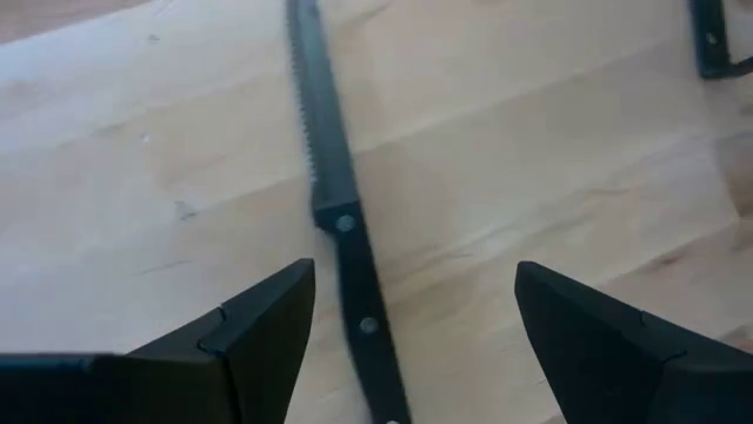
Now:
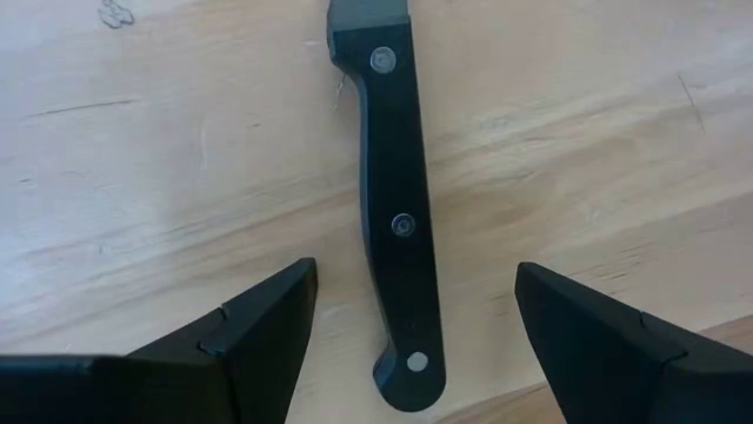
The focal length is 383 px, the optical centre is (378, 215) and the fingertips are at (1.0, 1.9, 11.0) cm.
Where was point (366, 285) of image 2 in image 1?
[350, 373]
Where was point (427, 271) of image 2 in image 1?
[391, 358]
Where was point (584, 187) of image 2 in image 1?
[497, 286]
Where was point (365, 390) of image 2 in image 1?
out of view
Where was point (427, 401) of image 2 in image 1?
out of view
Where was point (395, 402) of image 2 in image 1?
out of view
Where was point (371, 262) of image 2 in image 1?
[351, 354]
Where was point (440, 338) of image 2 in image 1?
[408, 411]
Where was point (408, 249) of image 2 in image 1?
[375, 341]
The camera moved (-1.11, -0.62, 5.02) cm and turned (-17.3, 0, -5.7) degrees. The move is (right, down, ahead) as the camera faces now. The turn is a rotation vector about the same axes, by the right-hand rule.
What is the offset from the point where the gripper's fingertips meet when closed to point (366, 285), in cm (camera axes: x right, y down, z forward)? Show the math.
Match in image 1: (350, 373)
Lens distortion: small
Corrected for the turn = (350, 373) rotated by (17.3, 0, 5.7) degrees = (343, 246)
Disparity in y = 246 - 285 = -39 px
Pixels from centre = 246 - 215 = 31 px
Depth = (focal length · move down - pixels from centre · move ahead) / disparity = (383 · (-0.62) - 31 · 5.02) / (-39) = (-237.46 - 155.62) / (-39) = -393.08 / (-39) = 10.1 cm
Right of the camera = (x - centre x) · depth / focal length = (366 - 378) · 10.1 / 383 = -0.3 cm
Down from the camera = (y - centre y) · depth / focal length = (285 - 215) · 10.1 / 383 = 1.8 cm
From the fingertips = (right, down, depth) - fingertips = (-0.3, 1.8, 10.1) - (1.0, 1.9, 11.0) = (-1.3, -0.1, -0.9) cm
If I closed now, would that point be between the fingertips? yes
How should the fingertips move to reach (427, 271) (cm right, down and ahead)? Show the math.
Match in image 1: (391, 358)
Lens distortion: small
Corrected for the turn = (391, 358) rotated by (17.3, 0, 5.7) degrees = (382, 237)
Disparity in x = 382 - 427 = -45 px
Pixels from centre = 382 - 378 = 4 px
Depth = (focal length · move right - pixels from centre · move ahead) / disparity = (383 · (-1.11) - 4 · 5.02) / (-45) = (-425.13 - 20.08) / (-45) = -445.21 / (-45) = 9.9 cm
Right of the camera = (x - centre x) · depth / focal length = (427 - 378) · 9.9 / 383 = 1.3 cm
Down from the camera = (y - centre y) · depth / focal length = (271 - 215) · 9.9 / 383 = 1.4 cm
From the fingertips = (right, down, depth) - fingertips = (1.3, 1.4, 9.9) - (1.0, 1.9, 11.0) = (0.3, -0.5, -1.1) cm
If I closed now, would that point be between the fingertips? yes
